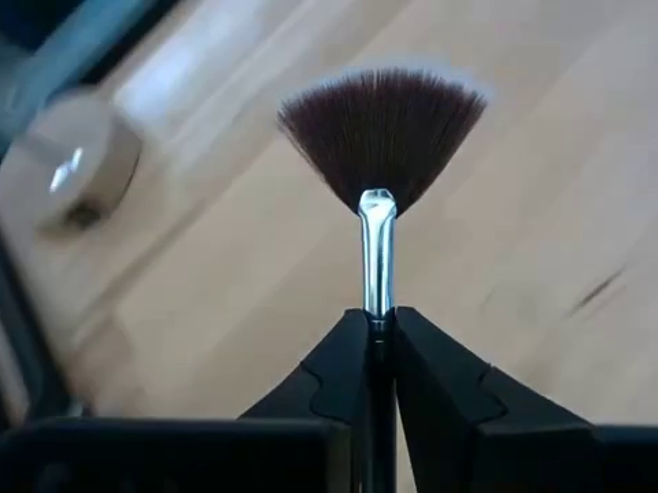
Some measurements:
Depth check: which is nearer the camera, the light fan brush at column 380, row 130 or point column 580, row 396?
The closer one is the light fan brush at column 380, row 130.
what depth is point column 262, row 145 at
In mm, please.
That's 349mm.
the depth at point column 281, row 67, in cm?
Close to 38cm.
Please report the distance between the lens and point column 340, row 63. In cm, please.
35cm or so.
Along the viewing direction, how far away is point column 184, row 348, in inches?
That's 12in.
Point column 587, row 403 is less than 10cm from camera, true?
no
